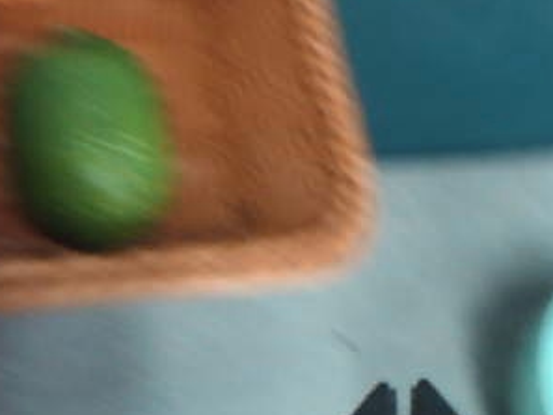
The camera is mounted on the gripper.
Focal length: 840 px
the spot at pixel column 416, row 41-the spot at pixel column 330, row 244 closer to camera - the spot at pixel column 330, row 244
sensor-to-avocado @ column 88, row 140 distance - 289 millimetres
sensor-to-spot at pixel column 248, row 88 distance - 363 millimetres
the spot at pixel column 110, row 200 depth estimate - 290 millimetres
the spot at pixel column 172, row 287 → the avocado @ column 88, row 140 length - 56 millimetres
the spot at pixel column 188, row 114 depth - 370 millimetres
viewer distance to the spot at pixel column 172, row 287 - 282 millimetres
